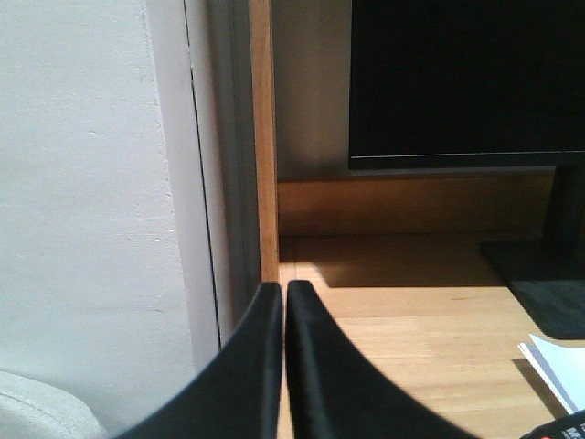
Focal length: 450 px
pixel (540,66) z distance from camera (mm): 376
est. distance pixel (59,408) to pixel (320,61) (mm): 469
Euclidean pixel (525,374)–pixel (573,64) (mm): 258
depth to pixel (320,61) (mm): 576
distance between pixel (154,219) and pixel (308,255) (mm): 256
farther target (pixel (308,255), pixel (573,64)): pixel (308,255)
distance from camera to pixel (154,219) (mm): 364
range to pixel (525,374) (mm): 379
